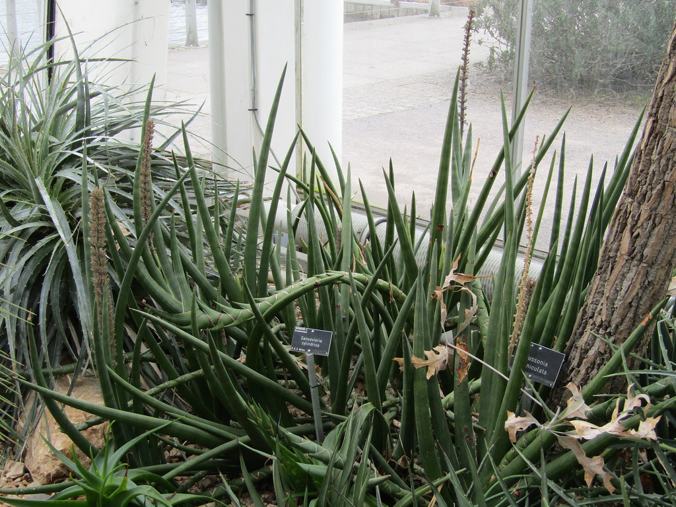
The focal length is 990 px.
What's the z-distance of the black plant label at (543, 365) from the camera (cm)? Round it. 210
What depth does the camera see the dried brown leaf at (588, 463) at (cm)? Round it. 185
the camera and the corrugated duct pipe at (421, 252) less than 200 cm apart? No.
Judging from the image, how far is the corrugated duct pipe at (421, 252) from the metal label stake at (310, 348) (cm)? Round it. 185
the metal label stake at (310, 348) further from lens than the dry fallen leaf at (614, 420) Yes.
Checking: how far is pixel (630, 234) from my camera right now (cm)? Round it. 202
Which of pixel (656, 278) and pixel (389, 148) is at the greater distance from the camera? pixel (389, 148)
